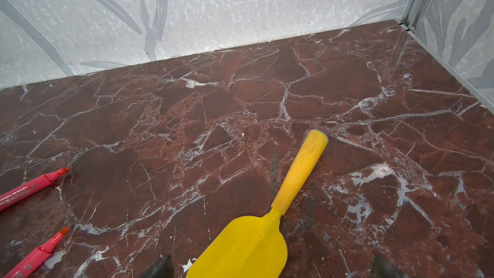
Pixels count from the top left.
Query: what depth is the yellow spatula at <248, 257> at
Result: Depth: 19.3 cm.
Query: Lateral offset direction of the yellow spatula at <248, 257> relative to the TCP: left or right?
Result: Should be left.
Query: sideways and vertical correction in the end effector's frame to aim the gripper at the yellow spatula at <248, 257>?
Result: It's 1.9 cm to the left and 8.5 cm down.
